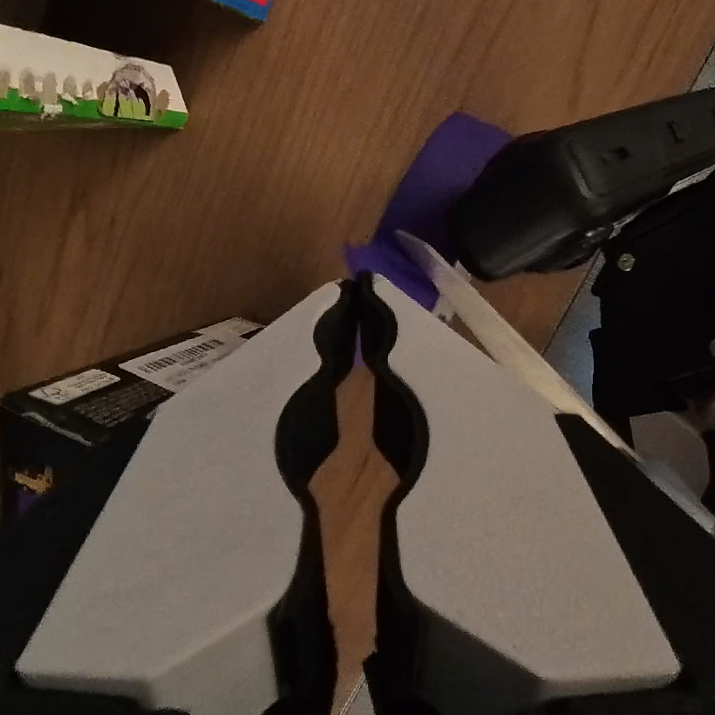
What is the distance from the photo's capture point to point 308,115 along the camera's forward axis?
30.3 cm

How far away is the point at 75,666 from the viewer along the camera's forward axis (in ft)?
0.216

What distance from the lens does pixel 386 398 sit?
0.345 feet

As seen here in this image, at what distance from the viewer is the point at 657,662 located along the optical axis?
66mm

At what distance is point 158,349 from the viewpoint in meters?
0.263

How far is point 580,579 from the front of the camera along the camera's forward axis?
0.241 ft

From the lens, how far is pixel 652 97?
26.2 centimetres

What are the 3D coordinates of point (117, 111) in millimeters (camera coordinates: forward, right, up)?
(271, -93, 95)

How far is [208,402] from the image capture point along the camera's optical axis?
99mm

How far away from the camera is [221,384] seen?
0.335 ft
